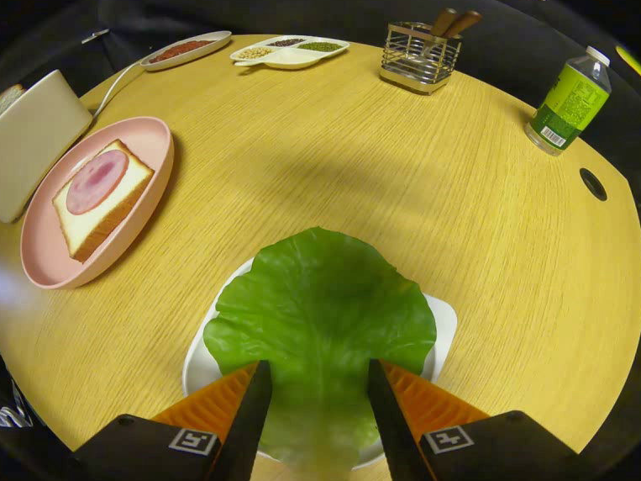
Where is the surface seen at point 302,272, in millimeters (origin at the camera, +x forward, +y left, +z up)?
(156, 11, -21)

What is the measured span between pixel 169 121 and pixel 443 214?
13.00 inches

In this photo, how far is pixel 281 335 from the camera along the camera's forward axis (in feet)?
0.46

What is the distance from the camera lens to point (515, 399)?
0.12 meters

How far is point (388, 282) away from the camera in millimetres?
152

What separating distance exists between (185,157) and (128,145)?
85mm

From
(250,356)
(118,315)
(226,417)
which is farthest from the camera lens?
(118,315)

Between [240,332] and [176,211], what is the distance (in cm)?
13.4

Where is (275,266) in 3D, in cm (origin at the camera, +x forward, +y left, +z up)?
(15.9, 2.6, -1.8)

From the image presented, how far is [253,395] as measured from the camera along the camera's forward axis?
0.336ft

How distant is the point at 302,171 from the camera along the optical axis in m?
0.22

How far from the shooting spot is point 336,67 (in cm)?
31.2

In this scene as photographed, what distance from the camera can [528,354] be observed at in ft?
0.46

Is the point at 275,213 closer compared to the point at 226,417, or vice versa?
the point at 226,417

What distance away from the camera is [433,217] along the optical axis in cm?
19.3

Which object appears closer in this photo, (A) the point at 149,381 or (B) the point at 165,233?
(A) the point at 149,381

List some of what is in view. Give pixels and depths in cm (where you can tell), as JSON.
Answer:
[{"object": "large green lettuce leaf", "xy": [321, 309], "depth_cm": 14.7}, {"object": "cream toaster", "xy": [23, 145]}, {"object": "divided white dish", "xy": [290, 51]}, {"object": "wire utensil holder", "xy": [419, 56]}, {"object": "oval dish", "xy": [186, 50]}, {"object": "pink plate", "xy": [48, 262]}]

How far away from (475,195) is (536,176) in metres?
0.10
